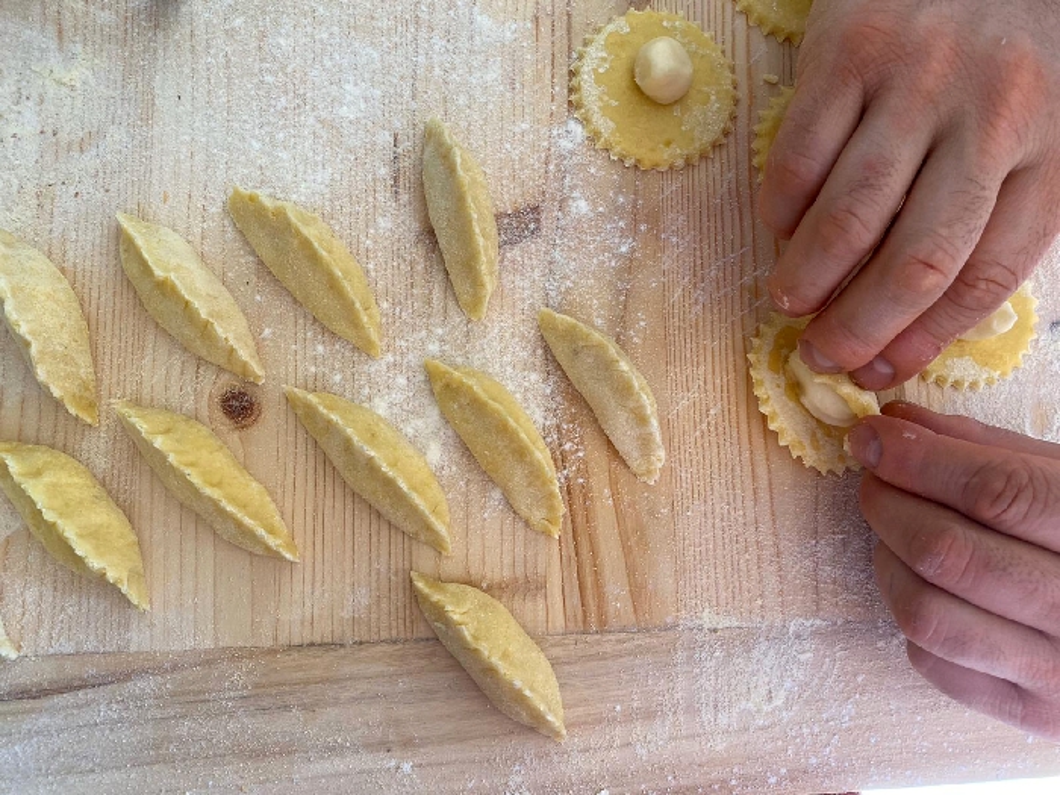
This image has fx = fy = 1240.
how far away is the round dough disc at (x=642, y=114) from the leaf-shaped dough piece at (x=461, y=218)
Answer: 0.06 m.
Can you tell how far the round dough disc at (x=642, y=114) is from the camera?
Answer: 0.34 m.
Give me the range from the camera to the leaf-shaped dough piece at (x=461, y=218).
Answer: 0.32 m.
Judge whether the spot at pixel (x=450, y=600) lies more than 0.4 m away from the camera. (Y/N)
Answer: N.
